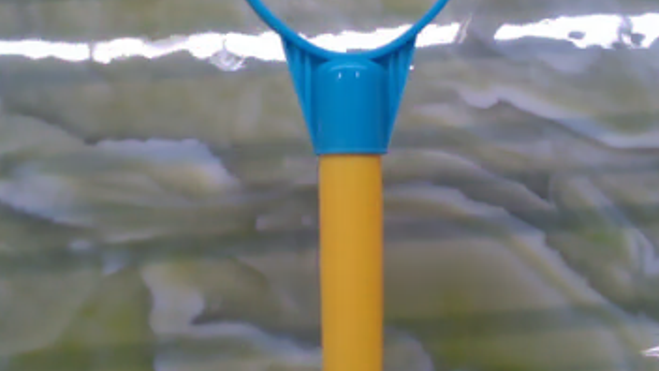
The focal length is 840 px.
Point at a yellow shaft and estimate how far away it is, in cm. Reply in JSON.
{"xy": [351, 173], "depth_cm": 15.7}
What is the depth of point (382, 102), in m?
0.161
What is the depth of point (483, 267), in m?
0.341
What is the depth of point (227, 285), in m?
0.335
